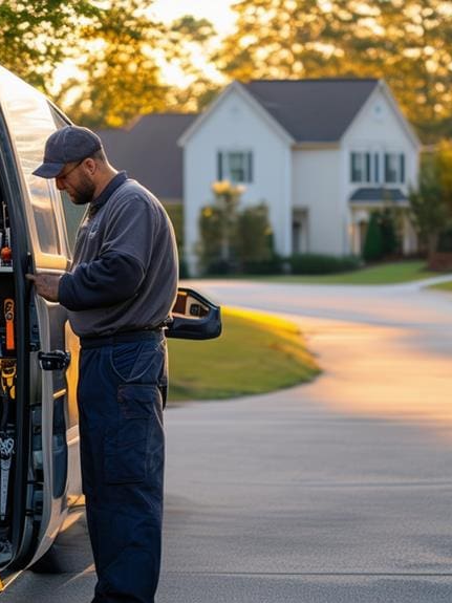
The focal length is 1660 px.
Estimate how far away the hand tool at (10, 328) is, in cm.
737.7
